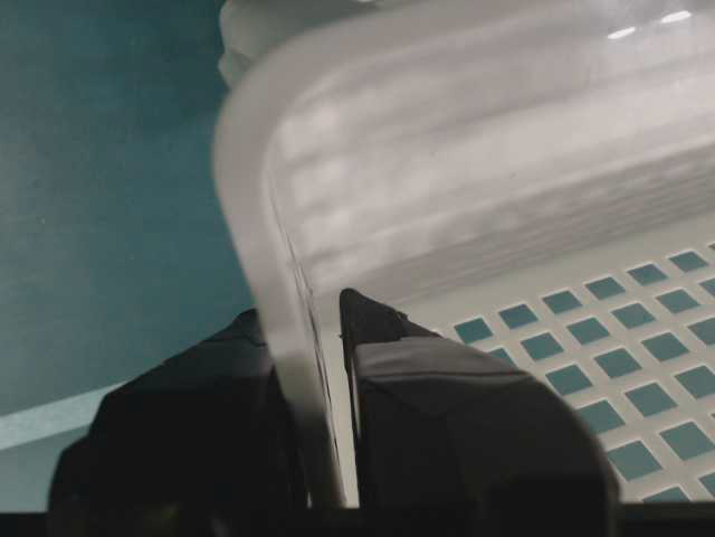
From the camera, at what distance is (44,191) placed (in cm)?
19.9

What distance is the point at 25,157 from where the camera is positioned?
0.193 metres

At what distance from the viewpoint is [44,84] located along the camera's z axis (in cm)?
18.7

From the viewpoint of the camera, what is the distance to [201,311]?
229mm

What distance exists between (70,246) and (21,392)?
5.3 cm

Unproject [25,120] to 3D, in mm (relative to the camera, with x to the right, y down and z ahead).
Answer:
(-85, -38, 189)

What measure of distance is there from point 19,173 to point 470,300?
0.140m

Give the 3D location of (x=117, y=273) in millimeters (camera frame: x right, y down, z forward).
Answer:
(-69, 3, 216)

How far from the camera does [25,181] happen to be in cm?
19.6

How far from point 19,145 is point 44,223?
23mm

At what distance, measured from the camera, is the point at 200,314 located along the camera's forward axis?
229 millimetres

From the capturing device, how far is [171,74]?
7.68 inches

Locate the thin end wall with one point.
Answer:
(293, 337)

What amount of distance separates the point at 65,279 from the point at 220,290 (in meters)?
0.047

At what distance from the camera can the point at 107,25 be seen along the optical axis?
185mm
